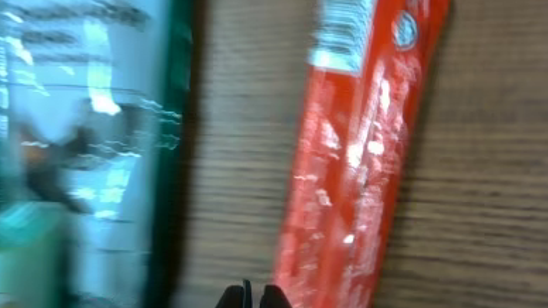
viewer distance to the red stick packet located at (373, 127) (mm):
117
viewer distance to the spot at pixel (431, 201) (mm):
124
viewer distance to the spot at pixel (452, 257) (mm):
124
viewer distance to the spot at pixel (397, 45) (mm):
113
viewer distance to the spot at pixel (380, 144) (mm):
117
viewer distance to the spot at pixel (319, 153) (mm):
121
